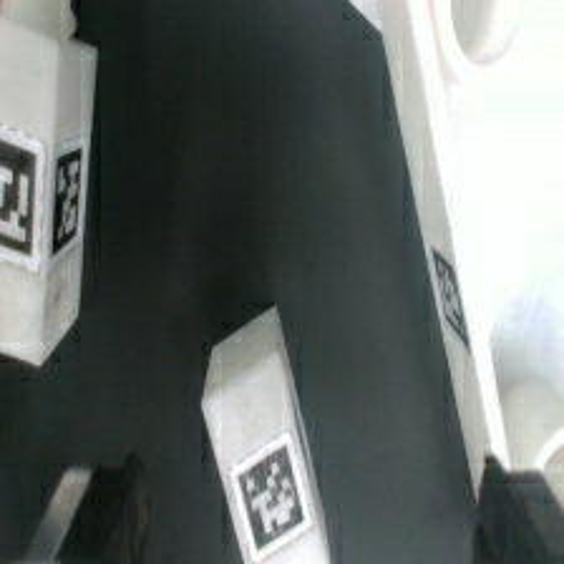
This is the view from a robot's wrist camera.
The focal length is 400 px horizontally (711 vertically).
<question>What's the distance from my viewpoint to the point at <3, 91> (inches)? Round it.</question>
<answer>Around 5 inches.</answer>
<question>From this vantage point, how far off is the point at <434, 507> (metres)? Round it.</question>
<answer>Looks like 0.19 metres.</answer>
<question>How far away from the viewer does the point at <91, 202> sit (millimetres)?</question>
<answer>About 161 millimetres from the camera.</answer>
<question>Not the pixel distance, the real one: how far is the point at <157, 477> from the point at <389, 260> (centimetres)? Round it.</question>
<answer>12 centimetres or so.</answer>
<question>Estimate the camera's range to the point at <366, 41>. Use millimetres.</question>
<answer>157 millimetres.</answer>
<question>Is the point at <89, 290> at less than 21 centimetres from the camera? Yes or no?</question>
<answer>yes</answer>
